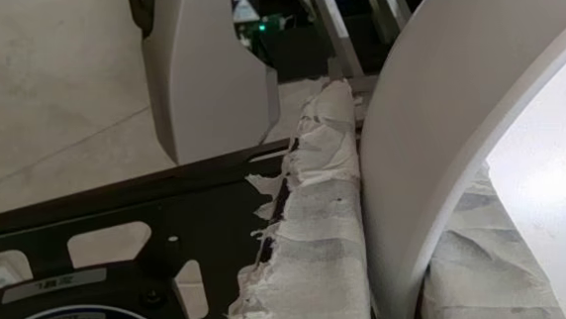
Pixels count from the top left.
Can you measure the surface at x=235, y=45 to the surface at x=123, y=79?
0.348 m.

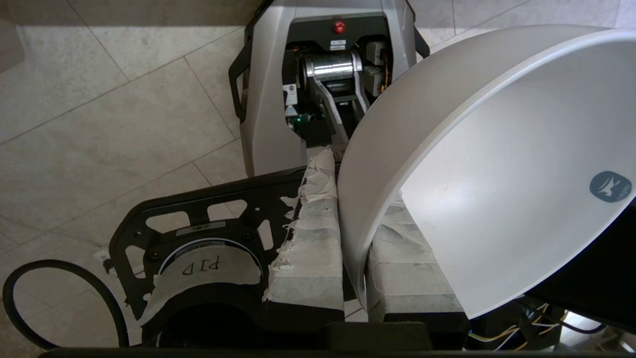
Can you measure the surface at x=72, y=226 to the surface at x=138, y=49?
0.751 m.

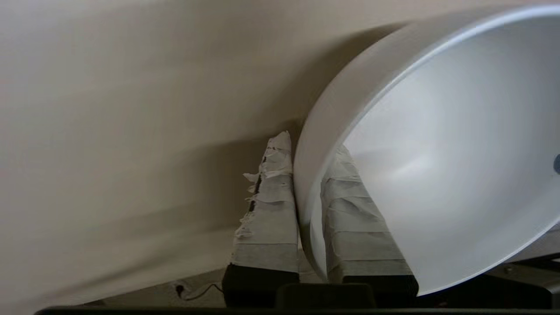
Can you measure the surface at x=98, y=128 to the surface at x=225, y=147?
0.058 m.

